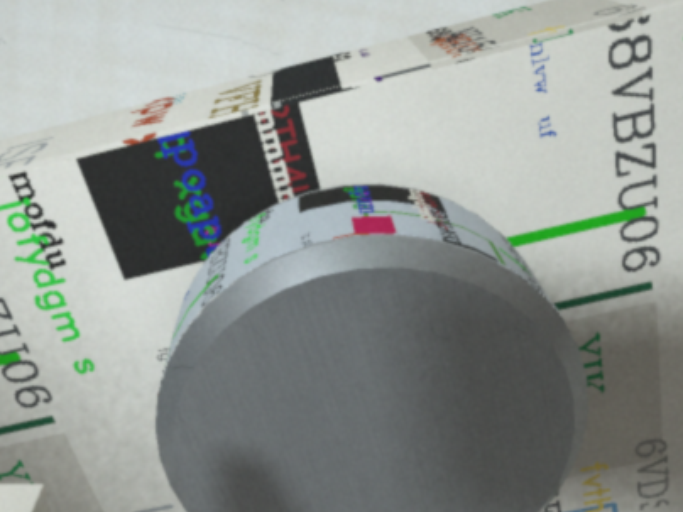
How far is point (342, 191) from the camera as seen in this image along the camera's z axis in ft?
0.497

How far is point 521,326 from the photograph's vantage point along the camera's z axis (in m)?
0.136

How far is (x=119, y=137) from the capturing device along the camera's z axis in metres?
0.156

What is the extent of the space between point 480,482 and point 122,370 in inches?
3.33

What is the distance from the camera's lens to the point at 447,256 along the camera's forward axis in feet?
0.432

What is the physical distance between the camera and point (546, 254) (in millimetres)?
169

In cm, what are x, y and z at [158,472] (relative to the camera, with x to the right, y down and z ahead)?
(-4.6, 5.5, 18.8)

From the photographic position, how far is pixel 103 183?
0.156 metres

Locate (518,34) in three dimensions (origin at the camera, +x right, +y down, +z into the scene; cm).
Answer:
(3.6, -4.5, 15.6)

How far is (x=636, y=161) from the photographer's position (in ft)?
0.530

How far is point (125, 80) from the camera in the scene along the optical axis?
7.10 inches

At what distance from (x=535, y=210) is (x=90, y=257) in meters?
0.096

